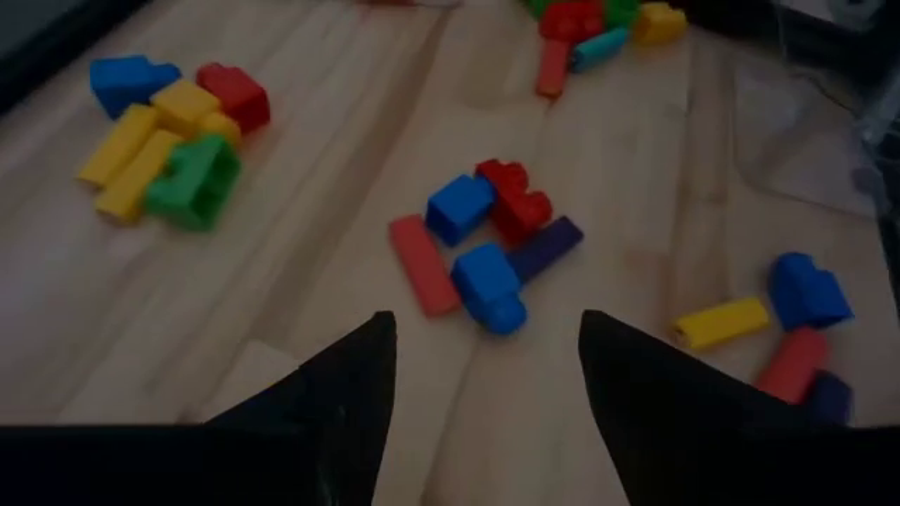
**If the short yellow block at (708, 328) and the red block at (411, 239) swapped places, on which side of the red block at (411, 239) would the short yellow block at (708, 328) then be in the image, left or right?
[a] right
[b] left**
b

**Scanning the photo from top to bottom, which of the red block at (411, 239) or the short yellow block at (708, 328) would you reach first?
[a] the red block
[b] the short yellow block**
a

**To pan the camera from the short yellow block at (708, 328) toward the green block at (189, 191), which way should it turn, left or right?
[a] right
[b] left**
b

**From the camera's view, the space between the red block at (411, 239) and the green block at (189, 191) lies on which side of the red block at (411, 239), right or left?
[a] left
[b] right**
a

